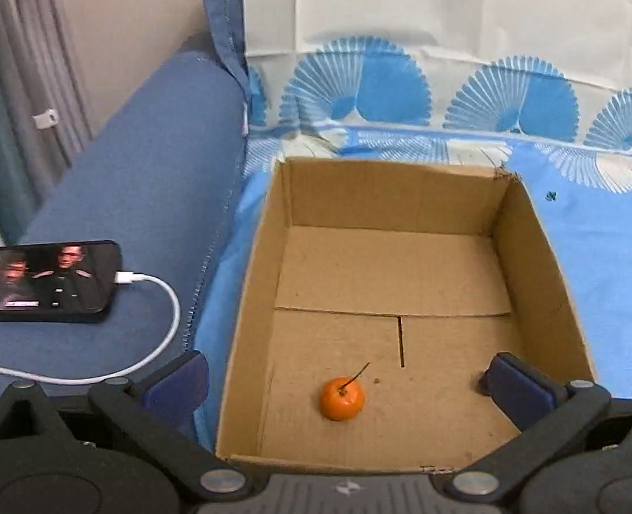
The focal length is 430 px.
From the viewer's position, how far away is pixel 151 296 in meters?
0.348

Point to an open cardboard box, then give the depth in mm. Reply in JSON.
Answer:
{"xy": [259, 304], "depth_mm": 402}

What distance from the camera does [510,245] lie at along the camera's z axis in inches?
18.71

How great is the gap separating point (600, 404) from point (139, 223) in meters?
0.408

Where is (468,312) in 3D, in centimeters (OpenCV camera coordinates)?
(16.9, 6.3, 45.6)

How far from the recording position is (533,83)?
2.182 feet

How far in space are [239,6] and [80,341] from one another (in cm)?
59.6

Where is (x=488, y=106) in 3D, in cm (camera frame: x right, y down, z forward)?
(30.9, -27.4, 69.9)

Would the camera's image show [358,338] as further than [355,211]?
No

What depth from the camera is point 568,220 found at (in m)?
0.584

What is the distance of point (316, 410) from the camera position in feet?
1.256

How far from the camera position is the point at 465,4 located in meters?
0.601

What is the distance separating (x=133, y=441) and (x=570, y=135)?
87.8 cm

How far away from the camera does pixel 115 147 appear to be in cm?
47.9

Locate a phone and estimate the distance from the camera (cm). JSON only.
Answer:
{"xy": [39, 282], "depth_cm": 30.9}

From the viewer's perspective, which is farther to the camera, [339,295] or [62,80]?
[62,80]

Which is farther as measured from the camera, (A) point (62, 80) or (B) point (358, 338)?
(A) point (62, 80)

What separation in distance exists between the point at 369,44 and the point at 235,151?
0.285 meters

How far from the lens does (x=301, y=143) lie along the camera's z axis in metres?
0.737

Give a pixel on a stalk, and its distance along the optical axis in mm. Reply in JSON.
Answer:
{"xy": [355, 377], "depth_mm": 379}
